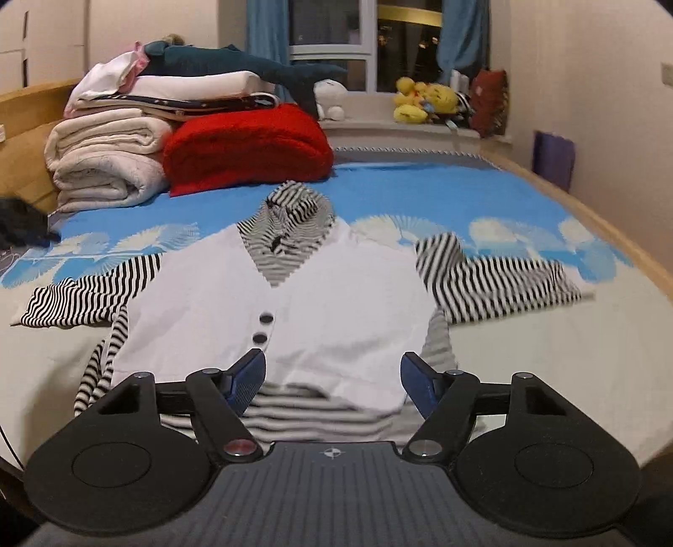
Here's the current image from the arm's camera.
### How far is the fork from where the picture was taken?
fork not visible

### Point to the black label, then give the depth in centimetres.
no black label visible

